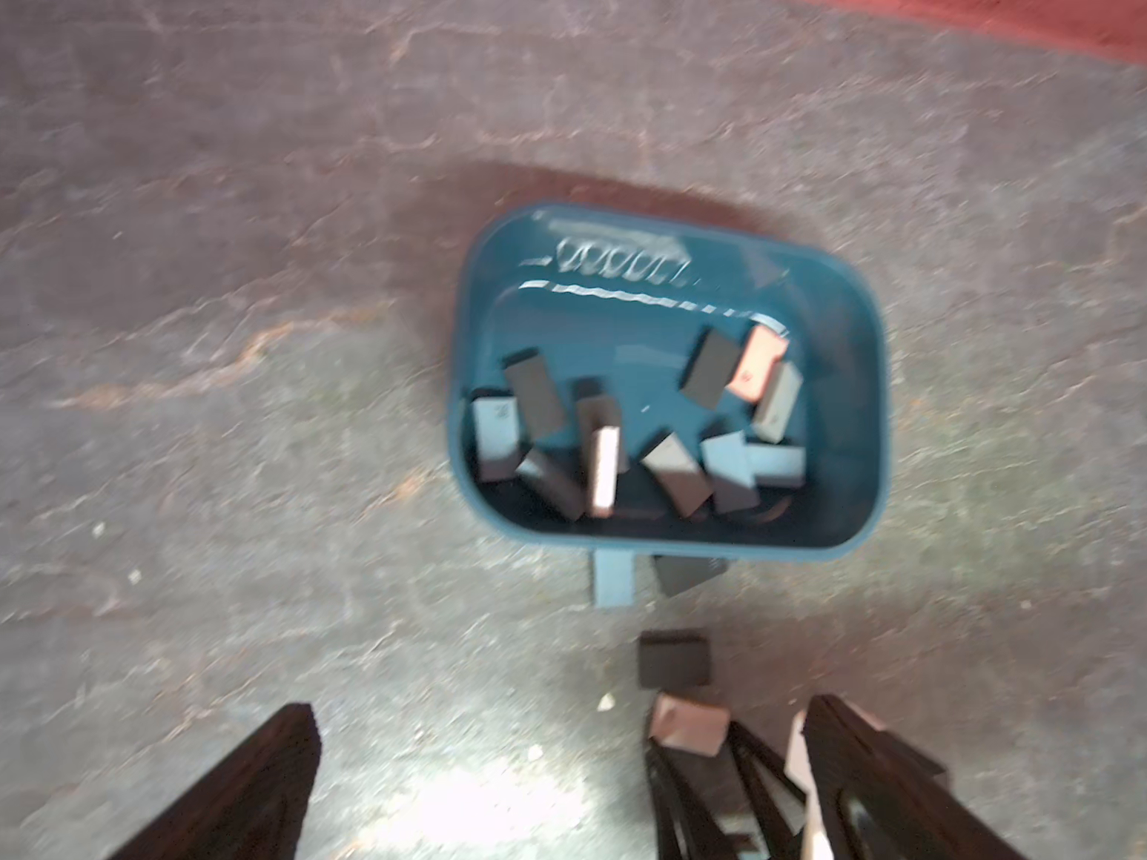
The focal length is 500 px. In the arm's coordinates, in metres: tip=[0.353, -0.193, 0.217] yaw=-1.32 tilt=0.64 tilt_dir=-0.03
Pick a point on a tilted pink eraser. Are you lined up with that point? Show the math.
Tilted pink eraser: at (690, 724)
Going straight down, the gripper lands at: (490, 584)
Error right in the image ≈ 0.120 m
Error up in the image ≈ -0.078 m
Image right, in the arm's axes = (cos(yaw), sin(yaw)) = (cos(-1.32), sin(-1.32)) = (0.248, -0.969)
Image up, in the arm's axes = (-sin(yaw), cos(yaw)) = (0.969, 0.248)
Move = error right * image right + error up * image up = 0.120 * (0.248, -0.969) + (-0.078) * (0.969, 0.248) = (-0.046, -0.136) m
New position = tip + move = (0.353, -0.193) + (-0.046, -0.136) = (0.307, -0.329) m
Length of the move = sqrt((-0.046)^2 + (-0.136)^2) = 0.144 m
Lined up (within 0.02 m)? 0.144 >= 0.02, so no
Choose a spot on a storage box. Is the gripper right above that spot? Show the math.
Storage box: at (869, 400)
Going straight down, the gripper lands at: (490, 584)
Error right in the image ≈ 0.215 m
Error up in the image ≈ 0.100 m
Image right, in the arm's axes = (cos(yaw), sin(yaw)) = (cos(-1.32), sin(-1.32)) = (0.248, -0.969)
Image up, in the arm's axes = (-sin(yaw), cos(yaw)) = (0.969, 0.248)
Move = error right * image right + error up * image up = 0.215 * (0.248, -0.969) + 0.100 * (0.969, 0.248) = (0.150, -0.184) m
New position = tip + move = (0.353, -0.193) + (0.150, -0.184) = (0.503, -0.377) m
Length of the move = sqrt(0.150^2 + (-0.184)^2) = 0.237 m
Lined up (within 0.02 m)? 0.237 >= 0.02, so no
